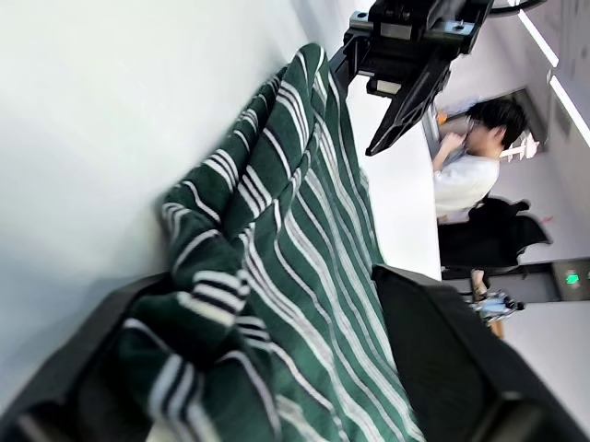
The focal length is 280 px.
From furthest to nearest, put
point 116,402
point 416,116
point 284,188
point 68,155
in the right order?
point 416,116, point 284,188, point 68,155, point 116,402

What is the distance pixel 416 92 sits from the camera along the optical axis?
7.49 inches

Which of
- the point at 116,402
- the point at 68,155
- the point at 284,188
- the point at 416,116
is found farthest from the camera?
the point at 416,116

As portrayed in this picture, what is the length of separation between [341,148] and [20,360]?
20.1cm

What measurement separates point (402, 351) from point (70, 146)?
117mm

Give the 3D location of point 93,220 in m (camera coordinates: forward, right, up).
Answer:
(0.087, -0.062, 0.006)

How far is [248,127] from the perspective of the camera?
13.0 centimetres

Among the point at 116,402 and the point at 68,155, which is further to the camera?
the point at 68,155

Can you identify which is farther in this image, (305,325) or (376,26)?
(376,26)

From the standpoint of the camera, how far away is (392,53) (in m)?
0.212

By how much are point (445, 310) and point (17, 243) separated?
11.0 centimetres

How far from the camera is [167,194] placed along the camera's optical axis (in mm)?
98

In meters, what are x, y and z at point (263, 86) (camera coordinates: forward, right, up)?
(0.155, -0.017, 0.085)

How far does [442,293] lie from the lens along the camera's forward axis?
70 mm

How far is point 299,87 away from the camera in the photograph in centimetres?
14.6

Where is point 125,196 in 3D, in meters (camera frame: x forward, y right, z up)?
(0.092, -0.055, 0.014)

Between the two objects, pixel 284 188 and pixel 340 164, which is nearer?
pixel 284 188

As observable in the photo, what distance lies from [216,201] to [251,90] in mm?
80

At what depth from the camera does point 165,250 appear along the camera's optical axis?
0.300ft

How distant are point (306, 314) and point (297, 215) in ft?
0.165

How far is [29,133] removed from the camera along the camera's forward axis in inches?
3.08

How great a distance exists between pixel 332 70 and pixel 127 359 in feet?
0.681

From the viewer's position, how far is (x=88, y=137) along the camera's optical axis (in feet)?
0.292
